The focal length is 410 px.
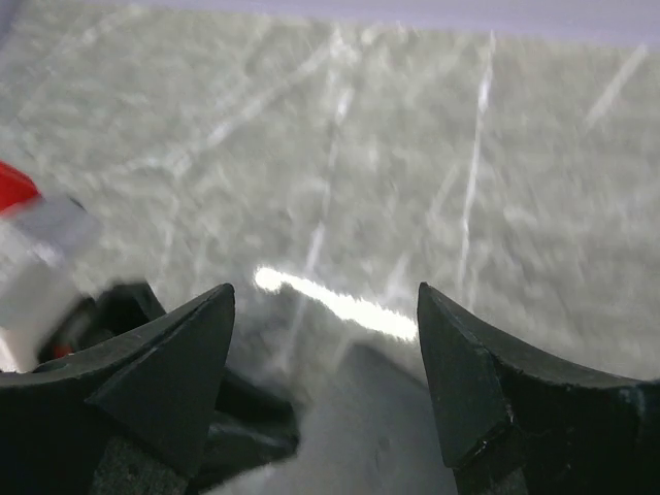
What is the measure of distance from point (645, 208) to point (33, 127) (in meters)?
0.53

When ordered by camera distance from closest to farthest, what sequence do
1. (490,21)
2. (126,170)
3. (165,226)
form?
(490,21) < (165,226) < (126,170)

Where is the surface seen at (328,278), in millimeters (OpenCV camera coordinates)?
(-6, 23, 274)

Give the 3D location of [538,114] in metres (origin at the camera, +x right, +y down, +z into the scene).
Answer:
(0.130, -0.084, 0.260)

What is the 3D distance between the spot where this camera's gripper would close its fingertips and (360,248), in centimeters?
12.7

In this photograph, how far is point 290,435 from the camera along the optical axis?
23.3 centimetres

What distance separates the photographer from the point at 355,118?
11.81 inches

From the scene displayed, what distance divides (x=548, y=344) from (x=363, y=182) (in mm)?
153

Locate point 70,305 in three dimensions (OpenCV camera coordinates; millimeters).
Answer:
(-128, 29, 192)

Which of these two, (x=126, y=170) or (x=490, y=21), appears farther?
(x=126, y=170)

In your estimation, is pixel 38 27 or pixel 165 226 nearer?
pixel 165 226

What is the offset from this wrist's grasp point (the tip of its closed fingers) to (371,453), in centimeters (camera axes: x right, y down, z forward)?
(2.3, 9.2, 6.5)

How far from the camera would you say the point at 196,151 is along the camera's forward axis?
33.7cm

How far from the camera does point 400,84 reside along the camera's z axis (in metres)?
0.30

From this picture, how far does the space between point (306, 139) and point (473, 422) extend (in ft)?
0.84

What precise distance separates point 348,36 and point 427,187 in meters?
0.15

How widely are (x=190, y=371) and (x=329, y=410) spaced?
0.14 metres

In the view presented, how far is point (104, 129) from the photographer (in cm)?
37.8

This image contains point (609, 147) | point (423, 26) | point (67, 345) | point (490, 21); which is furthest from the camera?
point (423, 26)

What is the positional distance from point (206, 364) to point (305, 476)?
14.0 cm

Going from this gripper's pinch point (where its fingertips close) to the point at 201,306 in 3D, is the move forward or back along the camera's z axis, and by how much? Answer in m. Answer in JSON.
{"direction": "back", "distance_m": 0.031}

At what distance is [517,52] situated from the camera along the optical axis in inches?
10.83

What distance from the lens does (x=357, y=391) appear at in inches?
8.92

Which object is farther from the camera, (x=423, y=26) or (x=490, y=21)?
(x=423, y=26)

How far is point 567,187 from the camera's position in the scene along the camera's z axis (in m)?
0.24

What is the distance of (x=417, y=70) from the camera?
294 mm

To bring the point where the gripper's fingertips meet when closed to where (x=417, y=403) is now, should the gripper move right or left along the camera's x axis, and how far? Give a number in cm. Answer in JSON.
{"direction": "right", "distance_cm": 4.7}
